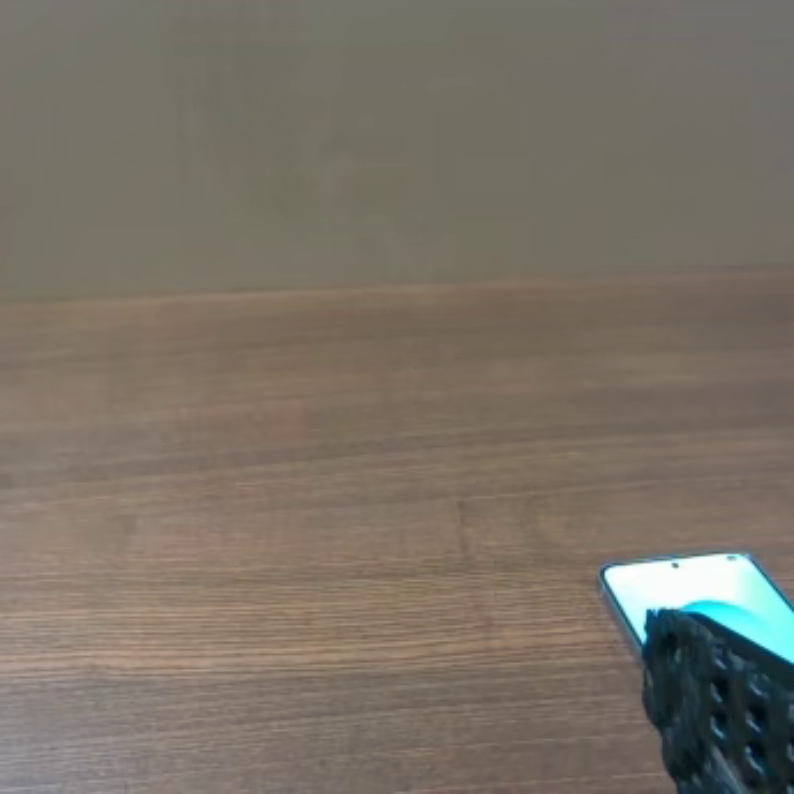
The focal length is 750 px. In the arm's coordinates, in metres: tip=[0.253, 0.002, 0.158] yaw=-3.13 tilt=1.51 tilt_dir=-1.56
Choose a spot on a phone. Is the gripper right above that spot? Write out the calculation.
Phone: at (712, 585)
Where the gripper would land: below the image
Offset right in the image ≈ 0.164 m
Offset up in the image ≈ 0.166 m
Image right, in the arm's axes = (cos(yaw), sin(yaw)) = (cos(-3.13), sin(-3.13)) = (-1.000, -0.012)
Image up, in the arm's axes = (-sin(yaw), cos(yaw)) = (0.012, -1.000)
Move = offset right × image right + offset up × image up = 0.164 × (-1.000, -0.012) + 0.166 × (0.012, -1.000) = (-0.162, -0.168) m
Target = tip + move = (0.253, 0.002) + (-0.162, -0.168) = (0.091, -0.166) m
Distance to move = √((-0.162)² + (-0.168)²) = 0.233 m
Lined up (within 0.02 m)? 0.233 ≥ 0.02, so no
